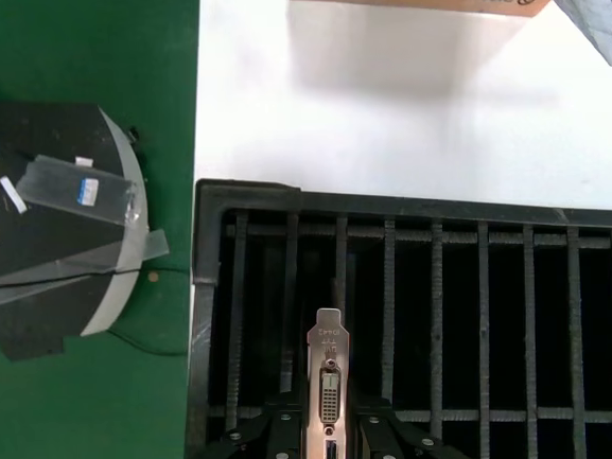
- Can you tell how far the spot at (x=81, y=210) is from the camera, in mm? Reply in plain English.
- The camera is 858mm from the spot at (x=81, y=210).
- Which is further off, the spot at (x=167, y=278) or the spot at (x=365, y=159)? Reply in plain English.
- I'd go with the spot at (x=167, y=278).
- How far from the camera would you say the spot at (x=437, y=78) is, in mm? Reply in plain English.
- 488mm, roughly.
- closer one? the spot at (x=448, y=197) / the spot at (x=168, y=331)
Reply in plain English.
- That's the spot at (x=448, y=197).
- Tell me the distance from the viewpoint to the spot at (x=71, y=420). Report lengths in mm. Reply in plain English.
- The spot at (x=71, y=420) sits about 1030mm away.
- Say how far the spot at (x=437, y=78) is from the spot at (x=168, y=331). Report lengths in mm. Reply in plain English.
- Roughly 896mm in a straight line.
